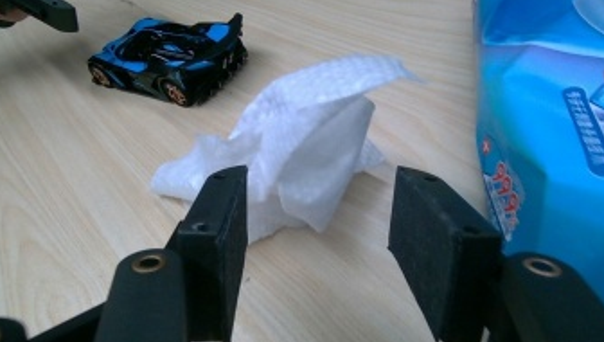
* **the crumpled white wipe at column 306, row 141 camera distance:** 0.137 m
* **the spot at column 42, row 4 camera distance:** 0.252 m
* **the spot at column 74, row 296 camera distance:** 0.181 m
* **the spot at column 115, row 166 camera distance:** 0.240 m
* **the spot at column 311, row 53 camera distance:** 0.276 m
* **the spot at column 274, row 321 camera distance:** 0.154 m
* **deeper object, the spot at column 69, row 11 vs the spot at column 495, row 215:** the spot at column 69, row 11
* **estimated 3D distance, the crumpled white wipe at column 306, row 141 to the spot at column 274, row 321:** 0.073 m
